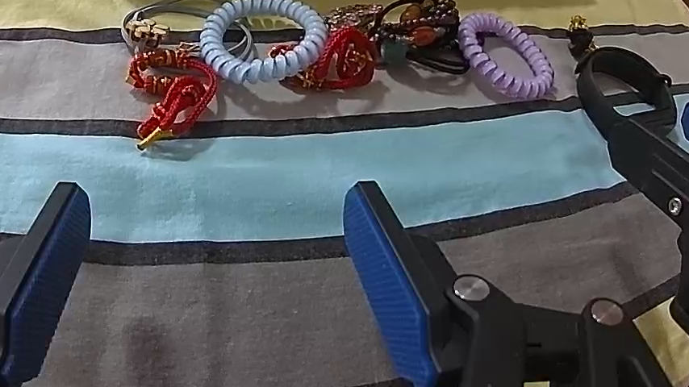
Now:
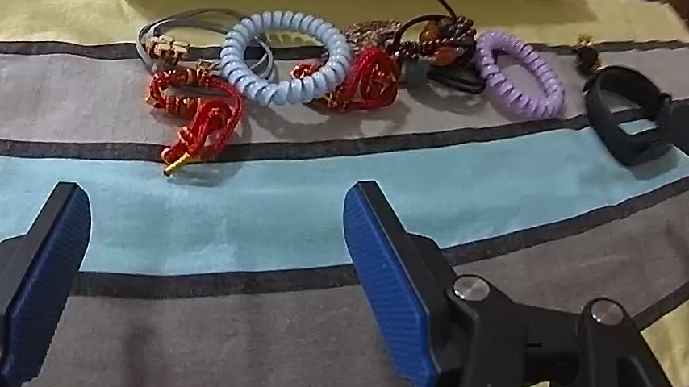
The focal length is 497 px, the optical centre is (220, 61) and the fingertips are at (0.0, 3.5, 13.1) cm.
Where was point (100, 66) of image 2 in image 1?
[86, 50]
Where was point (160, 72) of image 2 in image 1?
[139, 54]
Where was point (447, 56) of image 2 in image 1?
[425, 35]
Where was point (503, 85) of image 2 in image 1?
[486, 65]
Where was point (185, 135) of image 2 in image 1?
[157, 111]
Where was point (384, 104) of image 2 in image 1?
[360, 83]
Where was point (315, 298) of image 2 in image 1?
[278, 270]
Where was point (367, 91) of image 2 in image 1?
[343, 70]
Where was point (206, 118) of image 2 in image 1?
[178, 95]
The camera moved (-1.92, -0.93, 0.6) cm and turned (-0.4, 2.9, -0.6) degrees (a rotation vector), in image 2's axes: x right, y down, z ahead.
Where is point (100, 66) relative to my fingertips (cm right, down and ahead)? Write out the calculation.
In image 1: (86, 50)
Lens distortion: small
With the camera's turn undone = (86, 50) rotated by (0.4, -2.9, 0.6) degrees = (59, 45)
Shift in x = 59 - 100 = -41 px
Pixels from centre = 59 - 220 = -161 px
Depth = (focal length * move right - pixels from centre * move ahead) / shift = (497 * (-1.92) - (-161) * 0.6) / (-41) = (-954.24 - (-96.6)) / (-41) = -857.64 / (-41) = 20.9 cm
Right of the camera: about -5.2 cm
Down from the camera: about 0.2 cm
Offset = (right, down, depth) - fingertips = (-5.2, 0.2, 20.9) - (0.0, 3.5, 13.1) = (-5.2, -3.3, 7.8) cm
Between the fingers? no
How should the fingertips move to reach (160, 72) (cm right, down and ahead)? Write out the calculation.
In image 1: (139, 54)
Lens distortion: small
With the camera's turn undone = (139, 54) rotated by (0.4, -2.9, 0.6) degrees = (113, 49)
Shift in x = 113 - 160 = -47 px
Pixels from centre = 113 - 220 = -107 px
Depth = (focal length * move right - pixels from centre * move ahead) / shift = (497 * (-1.92) - (-107) * 0.6) / (-47) = (-954.24 - (-64.2)) / (-47) = -890.04 / (-47) = 18.9 cm
Right of the camera = (x - centre x) * depth / focal length = (160 - 220) * 18.9 / 497 = -2.3 cm
Down from the camera = (y - centre y) * depth / focal length = (72 - 61) * 18.9 / 497 = 0.4 cm
Offset = (right, down, depth) - fingertips = (-2.3, 0.4, 18.9) - (0.0, 3.5, 13.1) = (-2.3, -3.1, 5.8) cm
Between the fingers? no
